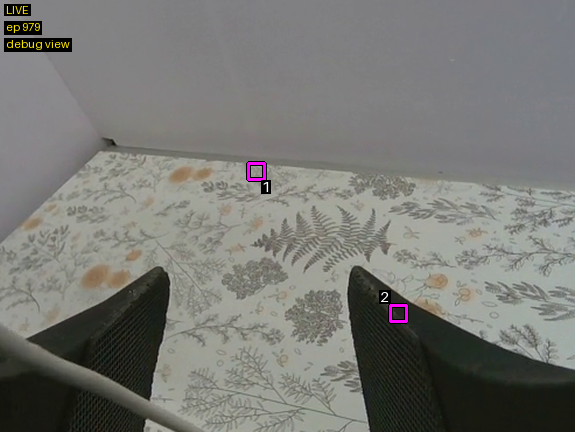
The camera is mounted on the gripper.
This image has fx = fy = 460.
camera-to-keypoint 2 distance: 10.3 centimetres
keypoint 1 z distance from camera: 64.1 centimetres
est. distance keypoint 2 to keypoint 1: 54.8 centimetres
